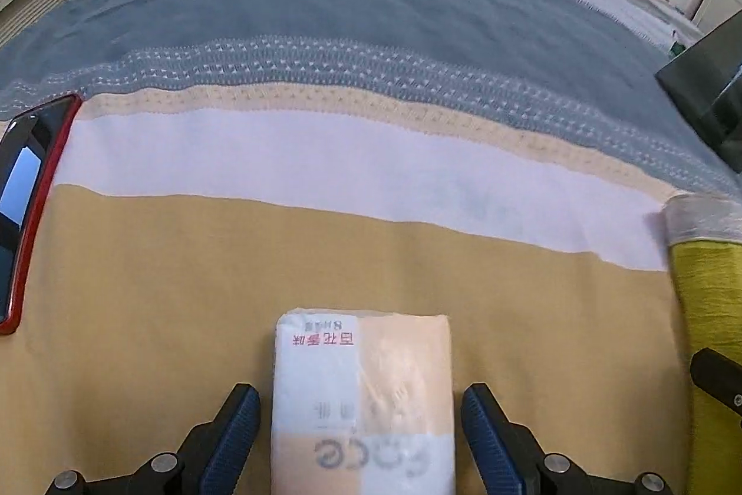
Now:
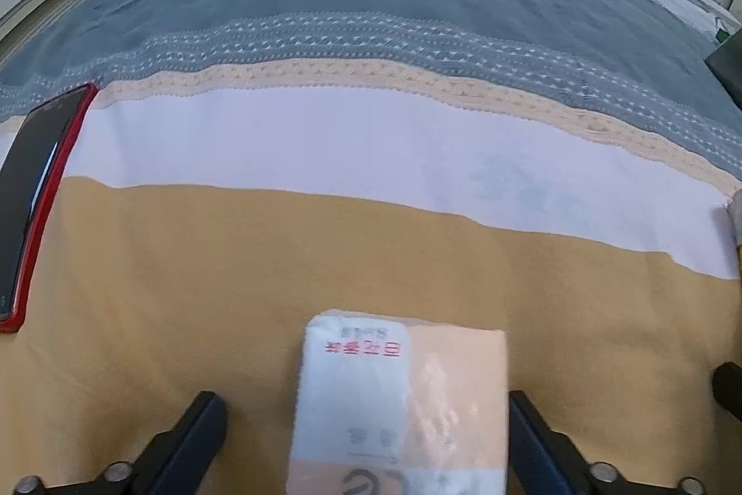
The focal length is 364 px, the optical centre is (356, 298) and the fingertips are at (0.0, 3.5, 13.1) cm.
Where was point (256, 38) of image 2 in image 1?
[235, 59]
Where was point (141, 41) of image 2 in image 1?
[123, 53]
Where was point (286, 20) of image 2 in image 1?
[262, 43]
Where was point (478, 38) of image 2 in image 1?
[434, 64]
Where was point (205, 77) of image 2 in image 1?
[189, 96]
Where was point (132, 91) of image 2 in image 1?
[119, 105]
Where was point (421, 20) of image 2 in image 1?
[384, 47]
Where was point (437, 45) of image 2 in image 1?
[397, 72]
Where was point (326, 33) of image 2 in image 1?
[299, 59]
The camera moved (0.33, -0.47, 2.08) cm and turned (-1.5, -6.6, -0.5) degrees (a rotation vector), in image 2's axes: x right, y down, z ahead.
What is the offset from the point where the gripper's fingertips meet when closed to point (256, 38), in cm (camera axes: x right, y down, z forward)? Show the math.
Same point in image 1: (235, 59)
Lens distortion: too large to triangulate
Estimated depth ≈ 15.0 cm
Right of the camera ≈ -5.3 cm
Down from the camera ≈ -13.7 cm
Offset = (right, down, depth) - fingertips = (-5.3, -13.7, 15.0) - (0.0, 3.5, 13.1) = (-5.3, -17.2, 1.9) cm
Is that point where the fingertips would close? no
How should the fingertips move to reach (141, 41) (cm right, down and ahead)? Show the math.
Same point in image 1: (123, 53)
Lens distortion: too large to triangulate
Estimated depth ≈ 17.0 cm
Right of the camera ≈ -14.9 cm
Down from the camera ≈ -17.8 cm
Offset = (right, down, depth) - fingertips = (-14.9, -17.8, 17.0) - (0.0, 3.5, 13.1) = (-14.9, -21.3, 3.9) cm
Is that point where the fingertips would close? no
